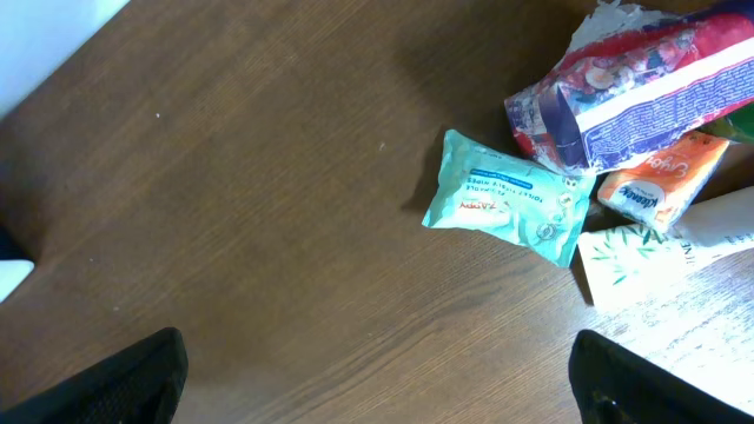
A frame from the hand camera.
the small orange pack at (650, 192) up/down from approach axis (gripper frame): 3.3 centimetres down.
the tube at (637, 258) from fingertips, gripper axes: 20.4 centimetres right, 8.5 centimetres down, 18.2 centimetres forward.
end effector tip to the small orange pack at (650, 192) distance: 28.0 centimetres.
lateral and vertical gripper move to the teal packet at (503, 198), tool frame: 10.2 centimetres right, 4.6 centimetres down.
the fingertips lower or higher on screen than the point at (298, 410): Higher.
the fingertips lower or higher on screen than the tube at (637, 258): Lower.
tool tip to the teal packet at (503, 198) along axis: 20.9 centimetres.
